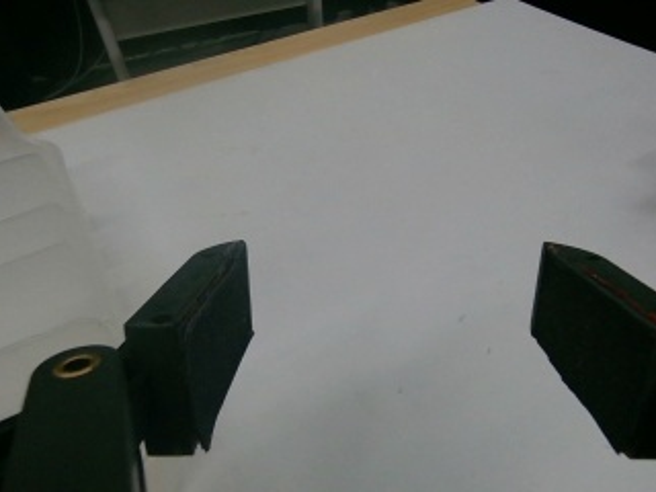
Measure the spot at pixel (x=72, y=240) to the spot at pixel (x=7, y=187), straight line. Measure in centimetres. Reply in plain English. Going straight from the spot at pixel (x=72, y=240) to the spot at pixel (x=7, y=187) covers 6.3 cm.
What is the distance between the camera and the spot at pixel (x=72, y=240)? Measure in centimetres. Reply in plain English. Seen from the camera, the spot at pixel (x=72, y=240) lies at a depth of 21.5 cm.
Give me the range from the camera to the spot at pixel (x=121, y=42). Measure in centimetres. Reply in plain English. The spot at pixel (x=121, y=42) sits 139.6 cm from the camera.
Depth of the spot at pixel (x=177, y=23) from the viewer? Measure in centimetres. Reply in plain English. From where the picture was taken, the spot at pixel (x=177, y=23) is about 142.0 cm away.
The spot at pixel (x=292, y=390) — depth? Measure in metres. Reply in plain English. From where the picture was taken, the spot at pixel (x=292, y=390) is about 0.213 m away.
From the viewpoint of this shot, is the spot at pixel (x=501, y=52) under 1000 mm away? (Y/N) Y
